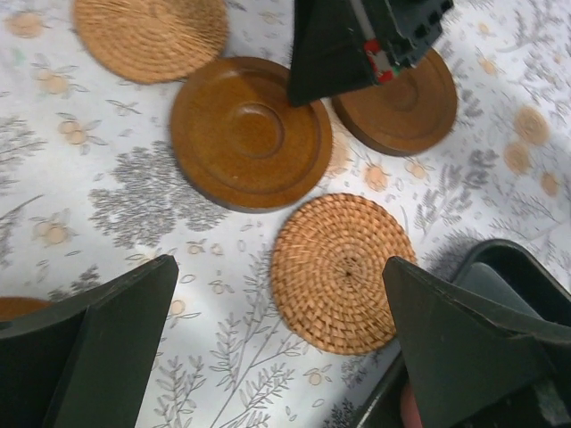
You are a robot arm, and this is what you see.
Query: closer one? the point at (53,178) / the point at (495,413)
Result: point at (495,413)
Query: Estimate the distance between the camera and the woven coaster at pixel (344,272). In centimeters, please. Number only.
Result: 23.2
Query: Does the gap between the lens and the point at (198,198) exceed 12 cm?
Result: Yes.
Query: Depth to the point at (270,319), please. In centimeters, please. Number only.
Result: 21.8
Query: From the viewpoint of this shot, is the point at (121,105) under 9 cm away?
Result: No.
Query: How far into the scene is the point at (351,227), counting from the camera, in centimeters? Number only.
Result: 24.0
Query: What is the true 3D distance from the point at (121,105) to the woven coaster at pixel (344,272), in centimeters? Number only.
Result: 18.1
